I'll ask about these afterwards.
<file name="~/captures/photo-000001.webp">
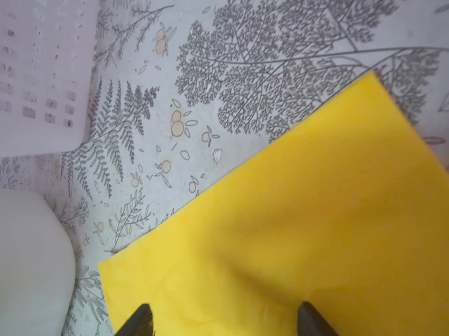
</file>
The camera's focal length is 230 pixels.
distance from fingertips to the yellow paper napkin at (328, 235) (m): 0.052
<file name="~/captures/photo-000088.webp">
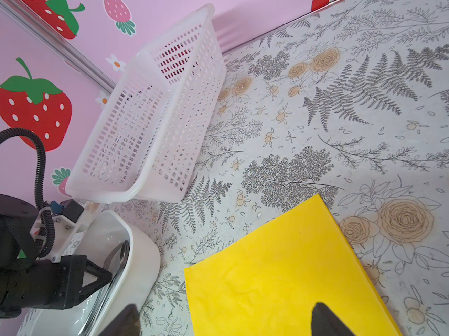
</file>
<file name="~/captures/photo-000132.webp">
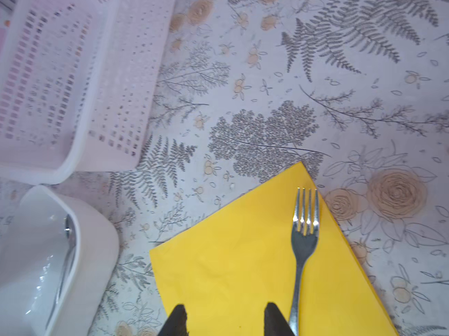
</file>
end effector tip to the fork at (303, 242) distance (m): 0.132
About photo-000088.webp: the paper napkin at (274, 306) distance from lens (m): 0.235
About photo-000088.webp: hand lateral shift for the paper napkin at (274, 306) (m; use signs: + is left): -0.052
